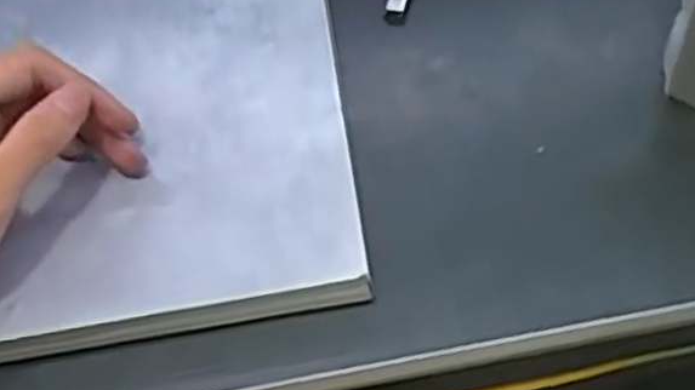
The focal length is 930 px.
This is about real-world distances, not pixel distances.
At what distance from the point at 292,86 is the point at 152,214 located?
8.9cm

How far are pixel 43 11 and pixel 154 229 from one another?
0.524 ft

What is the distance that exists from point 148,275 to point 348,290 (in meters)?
0.086

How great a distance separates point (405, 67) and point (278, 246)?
150 mm

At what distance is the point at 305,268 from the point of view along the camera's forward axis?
1.310 ft

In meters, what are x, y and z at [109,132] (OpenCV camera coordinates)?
(-0.104, -0.028, 0.418)

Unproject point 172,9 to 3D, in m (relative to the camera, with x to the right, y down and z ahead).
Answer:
(-0.089, -0.096, 0.485)

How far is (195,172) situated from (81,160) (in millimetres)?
54

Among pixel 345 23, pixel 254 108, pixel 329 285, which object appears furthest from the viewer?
pixel 345 23

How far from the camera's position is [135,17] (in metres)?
0.490

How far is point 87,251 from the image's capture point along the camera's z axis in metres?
0.417

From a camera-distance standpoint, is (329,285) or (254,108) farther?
(254,108)

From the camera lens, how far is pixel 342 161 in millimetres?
422

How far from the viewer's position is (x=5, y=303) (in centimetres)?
40.9

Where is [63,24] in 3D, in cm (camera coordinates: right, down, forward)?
(-14.8, -8.9, 49.9)

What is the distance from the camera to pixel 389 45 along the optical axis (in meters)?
0.505

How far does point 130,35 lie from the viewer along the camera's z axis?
1.589 ft

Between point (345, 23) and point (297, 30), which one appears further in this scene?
point (345, 23)

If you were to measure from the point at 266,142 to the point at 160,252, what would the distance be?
7.0 centimetres

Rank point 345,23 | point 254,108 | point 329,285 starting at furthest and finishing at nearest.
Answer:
point 345,23 → point 254,108 → point 329,285

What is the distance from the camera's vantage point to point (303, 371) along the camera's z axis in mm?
410

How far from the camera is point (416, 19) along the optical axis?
0.507 meters
